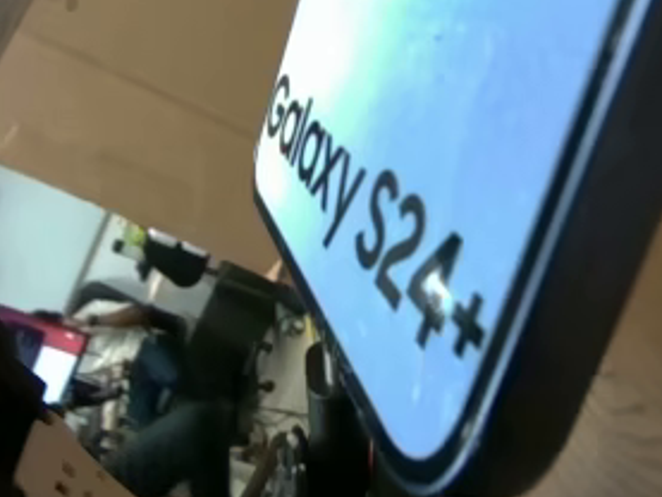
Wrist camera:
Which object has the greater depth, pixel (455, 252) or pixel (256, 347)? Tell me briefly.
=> Pixel (256, 347) sits farther back.
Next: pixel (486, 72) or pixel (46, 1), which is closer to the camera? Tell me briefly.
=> Pixel (486, 72) is the nearer one.
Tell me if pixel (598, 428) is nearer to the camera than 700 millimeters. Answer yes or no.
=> yes
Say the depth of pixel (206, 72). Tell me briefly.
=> Roughly 868 millimeters from the viewpoint.
